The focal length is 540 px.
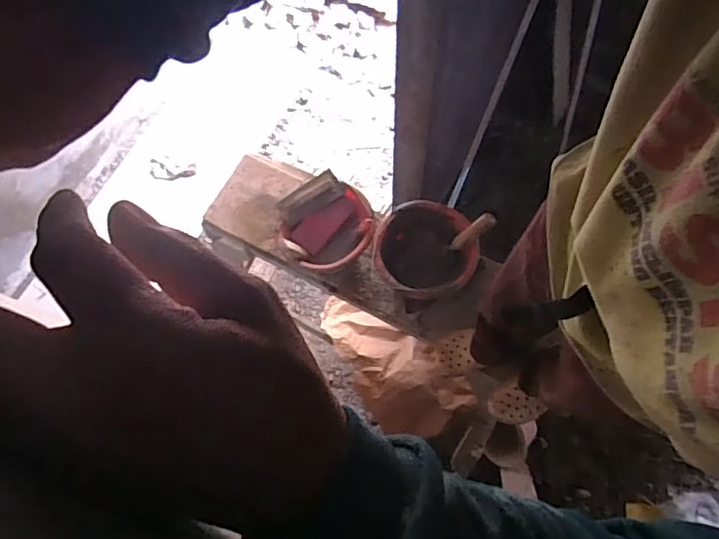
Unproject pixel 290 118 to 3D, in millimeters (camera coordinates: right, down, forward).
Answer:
(-324, -709, 2519)

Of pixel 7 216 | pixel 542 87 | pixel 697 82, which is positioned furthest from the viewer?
pixel 542 87

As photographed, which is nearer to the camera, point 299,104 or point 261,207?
point 261,207

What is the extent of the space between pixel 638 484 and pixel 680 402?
1.823m

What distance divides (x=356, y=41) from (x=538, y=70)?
4.050 feet

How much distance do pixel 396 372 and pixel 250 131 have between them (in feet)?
5.017

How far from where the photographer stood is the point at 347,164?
8.035 ft

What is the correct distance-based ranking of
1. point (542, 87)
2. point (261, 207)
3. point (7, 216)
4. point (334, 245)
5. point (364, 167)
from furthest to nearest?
point (364, 167) → point (542, 87) → point (261, 207) → point (334, 245) → point (7, 216)

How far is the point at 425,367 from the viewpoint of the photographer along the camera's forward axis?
1.540 m

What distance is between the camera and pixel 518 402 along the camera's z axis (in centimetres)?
121.8

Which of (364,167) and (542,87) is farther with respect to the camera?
(364,167)

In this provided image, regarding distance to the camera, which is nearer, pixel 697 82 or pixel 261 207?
pixel 697 82

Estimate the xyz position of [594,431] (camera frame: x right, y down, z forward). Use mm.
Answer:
(835, 576, 1909)

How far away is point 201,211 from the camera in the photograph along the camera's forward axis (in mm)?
2478

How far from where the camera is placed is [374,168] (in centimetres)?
245.4

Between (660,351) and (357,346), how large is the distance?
4.164 ft

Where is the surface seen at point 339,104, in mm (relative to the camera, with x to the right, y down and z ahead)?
(-98, -787, 2556)

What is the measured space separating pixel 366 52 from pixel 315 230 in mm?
1636

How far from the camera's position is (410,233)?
1.292 meters

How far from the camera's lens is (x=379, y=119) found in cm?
250.6

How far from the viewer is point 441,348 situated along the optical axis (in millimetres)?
1289

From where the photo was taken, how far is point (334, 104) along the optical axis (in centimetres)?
255.5

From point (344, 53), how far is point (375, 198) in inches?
30.05
